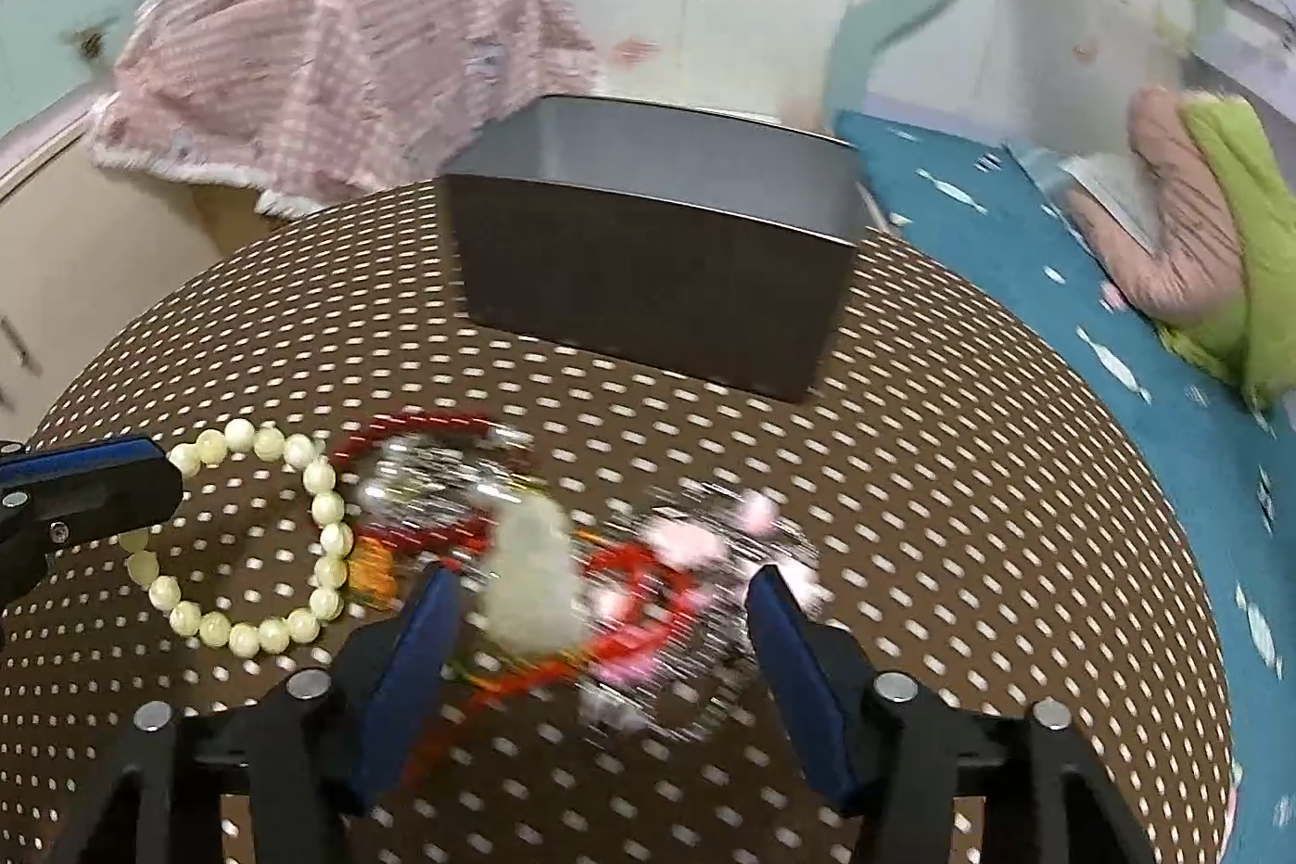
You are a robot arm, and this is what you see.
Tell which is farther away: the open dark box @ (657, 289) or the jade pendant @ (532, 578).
Looks like the open dark box.
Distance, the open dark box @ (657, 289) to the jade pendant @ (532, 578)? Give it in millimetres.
The distance is about 99 mm.
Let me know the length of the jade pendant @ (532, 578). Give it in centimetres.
Roughly 4.4 cm at its longest.
